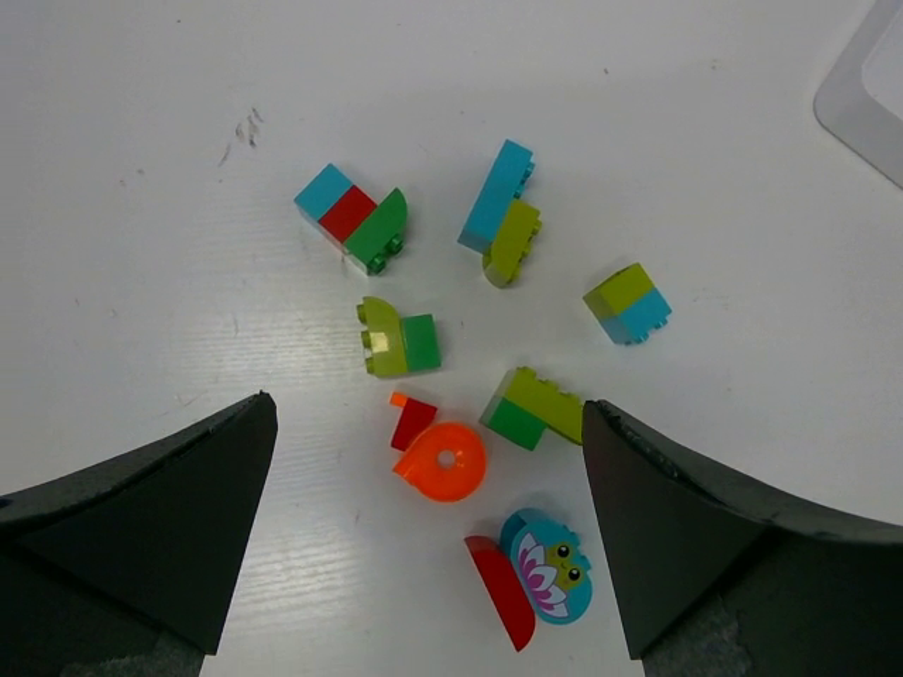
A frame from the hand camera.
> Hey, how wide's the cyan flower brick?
Around 3.9 cm, I'd say.
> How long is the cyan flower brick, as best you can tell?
Maybe 6.7 cm.
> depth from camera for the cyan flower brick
The camera is 32.1 cm from the cyan flower brick.
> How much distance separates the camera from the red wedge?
The red wedge sits about 31.7 cm away.
